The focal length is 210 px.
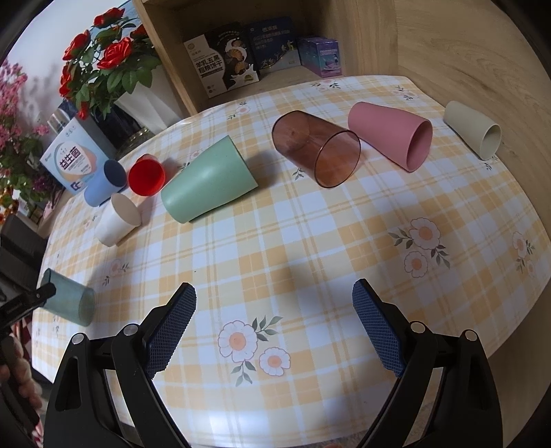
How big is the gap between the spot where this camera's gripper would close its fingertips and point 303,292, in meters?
0.064

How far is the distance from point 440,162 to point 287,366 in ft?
1.026

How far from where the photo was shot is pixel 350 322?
6.25 inches

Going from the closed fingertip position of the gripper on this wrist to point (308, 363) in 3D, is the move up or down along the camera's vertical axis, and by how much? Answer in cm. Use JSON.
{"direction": "down", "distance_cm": 7.4}

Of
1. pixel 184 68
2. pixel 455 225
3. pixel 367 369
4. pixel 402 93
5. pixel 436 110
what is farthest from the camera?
pixel 184 68

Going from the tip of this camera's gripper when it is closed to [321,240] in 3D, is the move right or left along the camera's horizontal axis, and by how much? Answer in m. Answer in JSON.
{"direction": "right", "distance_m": 0.048}

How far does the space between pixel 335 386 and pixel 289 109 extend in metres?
0.424

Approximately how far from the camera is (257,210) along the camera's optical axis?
0.804 feet

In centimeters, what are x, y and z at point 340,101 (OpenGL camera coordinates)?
(13.3, 24.7, -34.5)

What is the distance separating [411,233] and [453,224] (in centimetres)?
6.2

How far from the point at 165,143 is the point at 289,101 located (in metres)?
0.284

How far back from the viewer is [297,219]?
226mm

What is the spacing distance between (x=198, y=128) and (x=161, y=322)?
0.427 m

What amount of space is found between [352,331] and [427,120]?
0.237m

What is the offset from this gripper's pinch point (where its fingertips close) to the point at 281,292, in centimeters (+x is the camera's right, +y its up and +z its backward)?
(0.8, -2.1, -5.9)

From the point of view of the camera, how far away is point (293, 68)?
1.886 ft

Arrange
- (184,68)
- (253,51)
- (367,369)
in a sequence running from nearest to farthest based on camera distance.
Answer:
(367,369)
(184,68)
(253,51)

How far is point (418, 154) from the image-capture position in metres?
0.220

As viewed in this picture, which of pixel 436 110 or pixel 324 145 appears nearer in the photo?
pixel 324 145

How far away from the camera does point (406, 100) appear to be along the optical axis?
318mm

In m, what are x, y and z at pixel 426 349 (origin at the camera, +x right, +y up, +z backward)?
(0.056, -0.044, -0.053)

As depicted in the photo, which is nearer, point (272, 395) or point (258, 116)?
point (272, 395)

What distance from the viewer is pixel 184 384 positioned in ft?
0.514

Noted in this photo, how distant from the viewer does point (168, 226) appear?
26.9 centimetres

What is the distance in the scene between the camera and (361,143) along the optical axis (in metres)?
0.265

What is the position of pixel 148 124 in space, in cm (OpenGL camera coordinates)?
(-31.4, 26.7, -43.2)

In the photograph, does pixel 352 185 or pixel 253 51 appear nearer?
pixel 352 185
